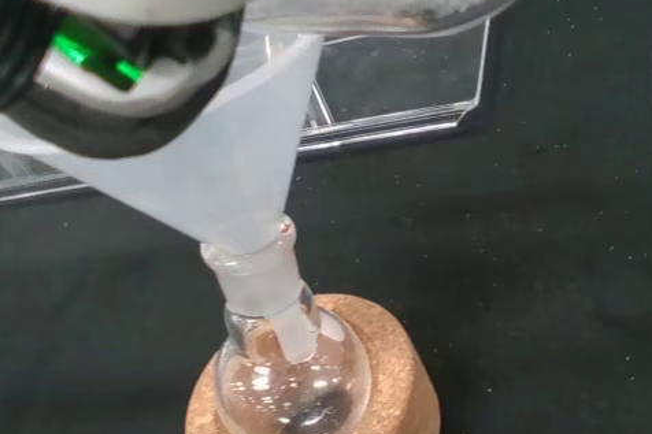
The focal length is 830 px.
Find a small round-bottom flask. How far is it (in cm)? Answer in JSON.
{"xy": [292, 371], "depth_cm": 24.3}
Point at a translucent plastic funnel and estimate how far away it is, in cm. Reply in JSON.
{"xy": [217, 184], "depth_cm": 18.8}
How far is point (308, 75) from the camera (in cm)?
18.5
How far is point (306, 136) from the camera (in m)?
0.401
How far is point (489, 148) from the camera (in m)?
0.354
